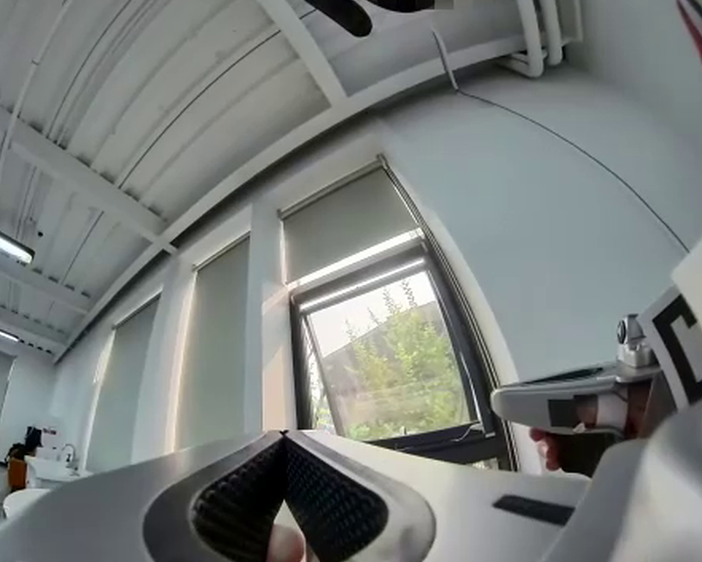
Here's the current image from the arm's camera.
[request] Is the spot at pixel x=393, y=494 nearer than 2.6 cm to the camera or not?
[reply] No
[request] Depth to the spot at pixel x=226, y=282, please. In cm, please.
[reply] 147.4 cm
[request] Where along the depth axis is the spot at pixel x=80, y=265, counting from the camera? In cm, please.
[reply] 154.7 cm
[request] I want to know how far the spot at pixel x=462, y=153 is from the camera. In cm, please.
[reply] 99.5 cm
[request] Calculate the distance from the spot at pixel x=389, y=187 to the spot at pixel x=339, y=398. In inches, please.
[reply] 46.1 in
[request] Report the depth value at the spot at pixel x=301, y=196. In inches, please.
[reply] 59.4 in
